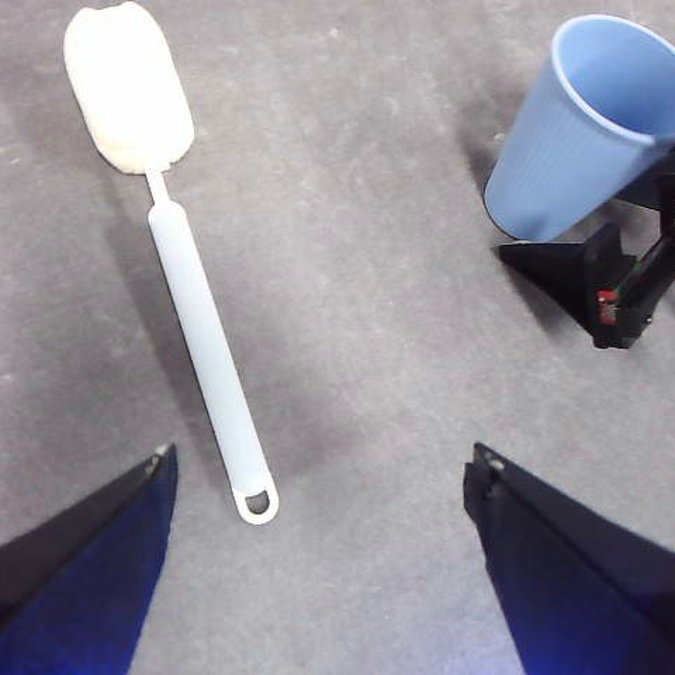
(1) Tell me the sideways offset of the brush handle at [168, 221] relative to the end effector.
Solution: 7.9 centimetres left
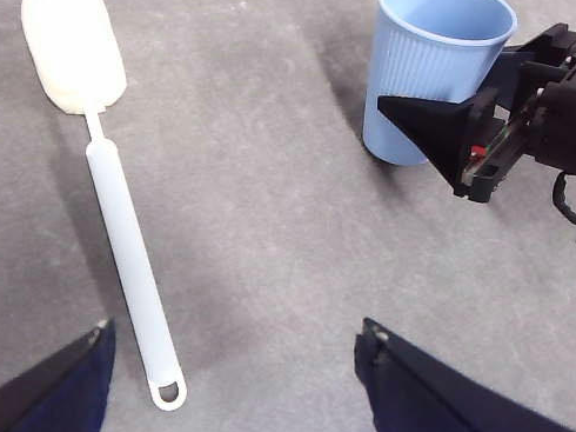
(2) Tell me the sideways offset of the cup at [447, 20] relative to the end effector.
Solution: 14.4 centimetres right
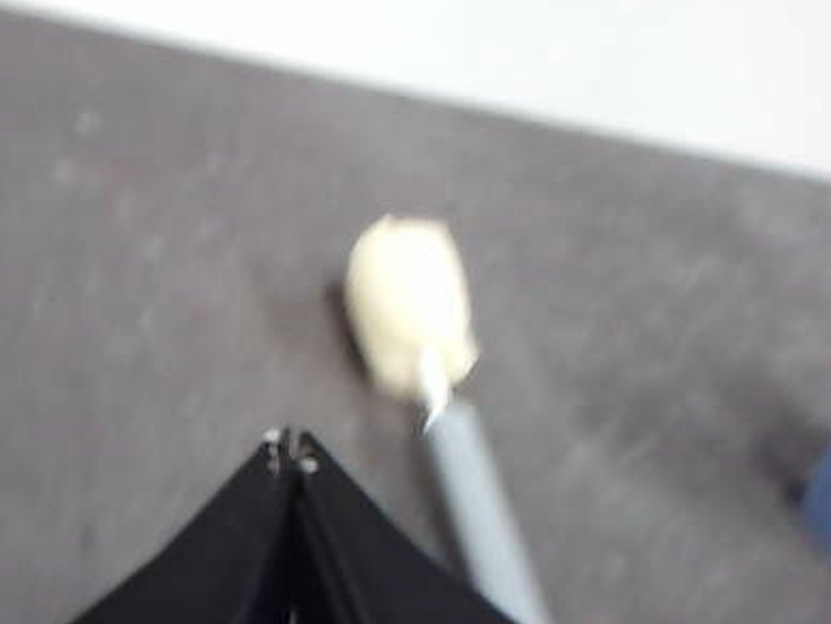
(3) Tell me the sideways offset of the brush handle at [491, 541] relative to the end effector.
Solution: 7.1 centimetres right
